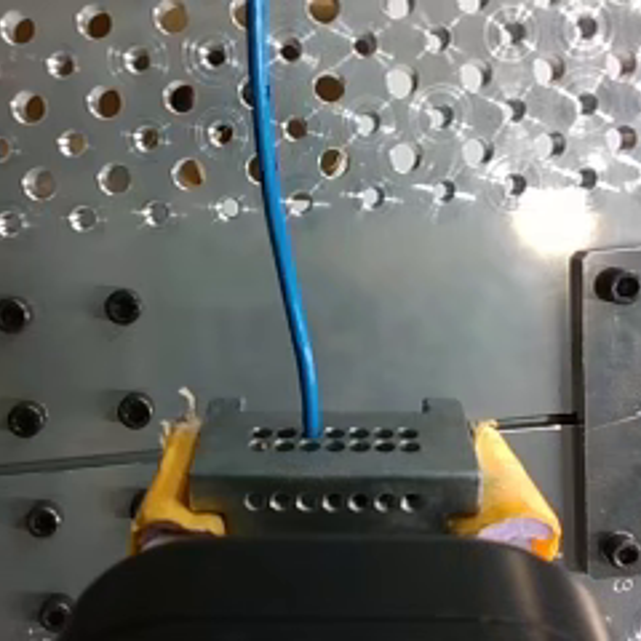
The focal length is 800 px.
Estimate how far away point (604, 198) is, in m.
0.228
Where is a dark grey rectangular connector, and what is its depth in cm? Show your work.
Location: (383, 476)
Opposite edges: (193, 467), (476, 467)
Size in pixels = 476 - 193 = 283 px
Physical size: about 3.9 cm
Distance from the camera = focal length * physical size / size in pixels = 800 * 3.9 / 283 = 11.0 cm
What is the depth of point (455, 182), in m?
0.224
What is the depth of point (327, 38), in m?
0.215
